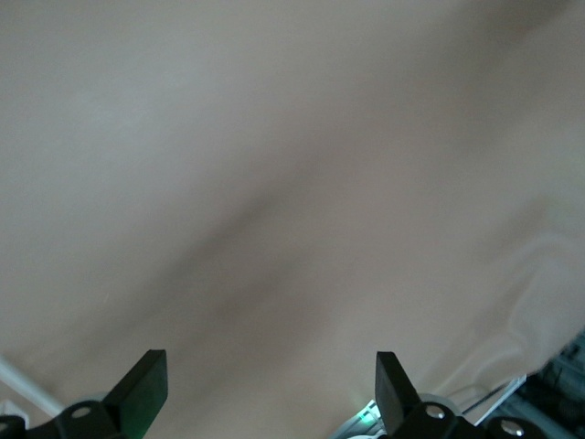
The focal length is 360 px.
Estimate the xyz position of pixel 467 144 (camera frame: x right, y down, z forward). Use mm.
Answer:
(301, -137, 616)

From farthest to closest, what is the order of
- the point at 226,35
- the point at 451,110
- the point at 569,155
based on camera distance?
the point at 569,155, the point at 451,110, the point at 226,35

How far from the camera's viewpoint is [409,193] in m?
0.60

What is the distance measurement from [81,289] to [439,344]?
624 mm

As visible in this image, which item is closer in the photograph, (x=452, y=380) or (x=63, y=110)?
(x=63, y=110)

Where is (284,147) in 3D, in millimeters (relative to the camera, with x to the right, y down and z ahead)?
(-15, -110, 516)

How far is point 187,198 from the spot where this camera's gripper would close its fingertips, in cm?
36.5

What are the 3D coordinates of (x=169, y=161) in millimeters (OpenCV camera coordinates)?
(-168, -83, 471)

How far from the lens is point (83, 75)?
0.42 m

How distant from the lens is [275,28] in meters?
0.48

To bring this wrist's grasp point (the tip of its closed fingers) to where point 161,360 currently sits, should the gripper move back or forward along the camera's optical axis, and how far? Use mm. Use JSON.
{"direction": "back", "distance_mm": 20}

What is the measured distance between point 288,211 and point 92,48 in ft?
1.06

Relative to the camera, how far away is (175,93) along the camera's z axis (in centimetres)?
45.8

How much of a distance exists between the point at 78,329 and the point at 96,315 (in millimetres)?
30

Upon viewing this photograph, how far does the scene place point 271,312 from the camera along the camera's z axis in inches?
22.09

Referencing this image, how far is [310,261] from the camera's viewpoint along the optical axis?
56.5 centimetres

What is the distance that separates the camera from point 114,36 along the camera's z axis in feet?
1.39

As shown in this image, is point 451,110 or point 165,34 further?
point 451,110

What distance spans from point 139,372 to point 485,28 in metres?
0.70

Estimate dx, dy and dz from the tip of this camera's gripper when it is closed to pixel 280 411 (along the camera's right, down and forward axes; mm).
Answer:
(-16, 258, 438)

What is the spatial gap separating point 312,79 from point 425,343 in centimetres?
51.9

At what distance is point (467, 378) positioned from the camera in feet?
2.40

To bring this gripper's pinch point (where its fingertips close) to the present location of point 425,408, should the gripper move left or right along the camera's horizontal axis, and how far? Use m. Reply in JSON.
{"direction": "right", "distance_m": 0.049}

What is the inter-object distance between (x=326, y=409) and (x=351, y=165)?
17.04 inches

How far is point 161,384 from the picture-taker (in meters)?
0.14

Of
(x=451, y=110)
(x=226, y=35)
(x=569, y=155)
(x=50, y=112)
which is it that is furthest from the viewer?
(x=569, y=155)
